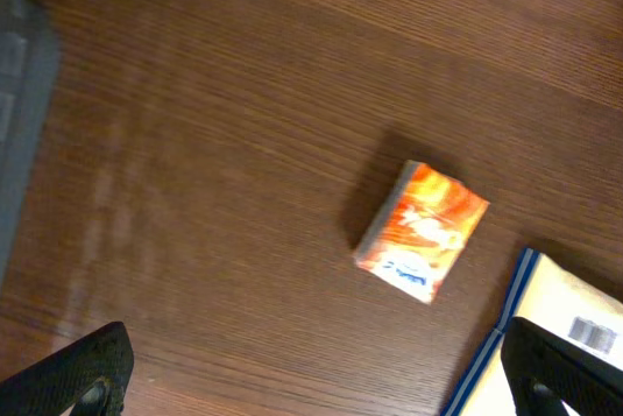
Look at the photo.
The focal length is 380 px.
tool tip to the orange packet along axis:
5 inches
